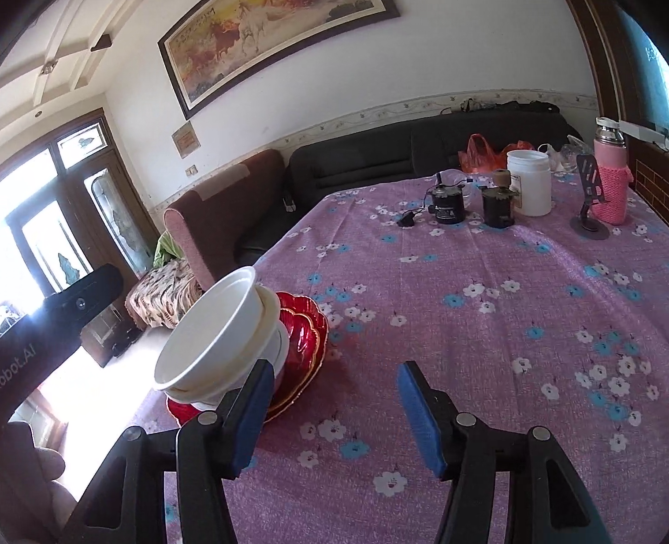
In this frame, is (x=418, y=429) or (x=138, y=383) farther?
(x=138, y=383)

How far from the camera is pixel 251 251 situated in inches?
56.53

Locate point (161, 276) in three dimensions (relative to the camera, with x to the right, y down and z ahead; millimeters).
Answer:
(-1540, 14, 2071)

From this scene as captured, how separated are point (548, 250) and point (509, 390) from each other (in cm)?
23.2

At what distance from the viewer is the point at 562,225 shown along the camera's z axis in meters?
0.33

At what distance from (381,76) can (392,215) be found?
1.40 m

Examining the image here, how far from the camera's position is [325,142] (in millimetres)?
1645

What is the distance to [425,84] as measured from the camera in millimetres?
1311

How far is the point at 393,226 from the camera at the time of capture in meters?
0.51

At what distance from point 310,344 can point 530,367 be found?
8.67 inches

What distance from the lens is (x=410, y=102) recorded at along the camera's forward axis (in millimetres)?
1412

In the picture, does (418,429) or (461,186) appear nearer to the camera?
(418,429)

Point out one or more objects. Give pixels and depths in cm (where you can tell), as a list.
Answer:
- pink-sleeved bottle [612, 184]
- white jar [529, 182]: 35.2 cm
- purple flowered cloth [493, 343]: 22.6 cm
- phone stand [590, 224]

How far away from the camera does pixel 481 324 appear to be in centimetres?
25.3

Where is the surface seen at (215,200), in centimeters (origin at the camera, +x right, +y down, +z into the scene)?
(-65.2, -40.4, 136.3)

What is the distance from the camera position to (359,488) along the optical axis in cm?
15.8

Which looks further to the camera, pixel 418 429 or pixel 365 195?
pixel 365 195

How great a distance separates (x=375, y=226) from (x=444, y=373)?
360mm
